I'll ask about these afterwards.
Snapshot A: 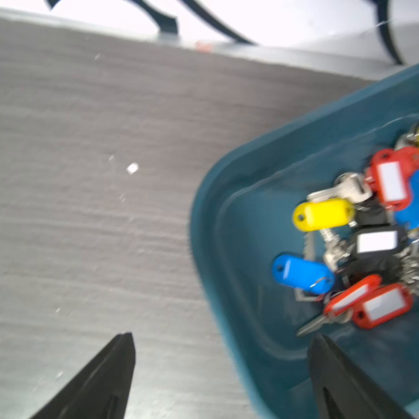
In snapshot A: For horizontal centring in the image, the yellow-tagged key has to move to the left.
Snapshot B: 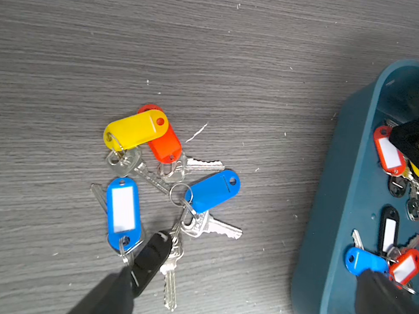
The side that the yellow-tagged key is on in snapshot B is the left.
